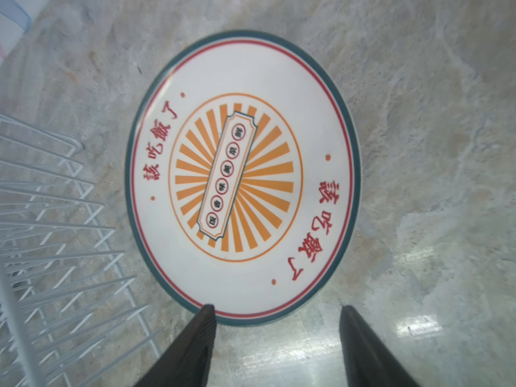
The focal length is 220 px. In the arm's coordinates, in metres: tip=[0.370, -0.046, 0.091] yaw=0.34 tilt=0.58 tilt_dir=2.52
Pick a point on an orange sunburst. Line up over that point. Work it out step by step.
Orange sunburst: pixel (241, 174)
Spot straight below the gripper: (298, 280)
Error right in the image ≈ -0.043 m
Error up in the image ≈ 0.063 m
Image right, in the arm's axes = (cos(yaw), sin(yaw)) = (cos(0.34), sin(0.34)) = (0.943, 0.333)
Image up, in the arm's axes = (-sin(yaw), cos(yaw)) = (-0.333, 0.943)
Move = error right × image right + error up × image up = -0.043 × (0.943, 0.333) + 0.063 × (-0.333, 0.943) = (-0.062, 0.045) m
New position = tip + move = (0.370, -0.046) + (-0.062, 0.045) = (0.308, -0.001) m
Distance to move = √((-0.062)² + 0.045²) = 0.077 m
Lined up before moving (within 0.02 m)? 0.077 ≥ 0.02, so no
